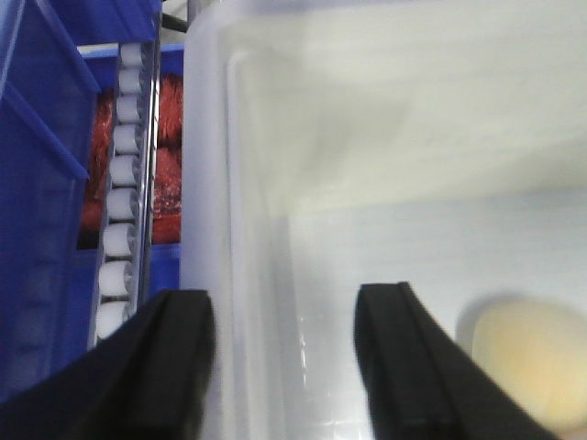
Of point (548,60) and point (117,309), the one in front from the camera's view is point (548,60).
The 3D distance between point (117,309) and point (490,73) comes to 32 centimetres.
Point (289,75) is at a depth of 23 centimetres.
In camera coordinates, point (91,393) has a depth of 7 centimetres.
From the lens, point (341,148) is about 29 centimetres away.
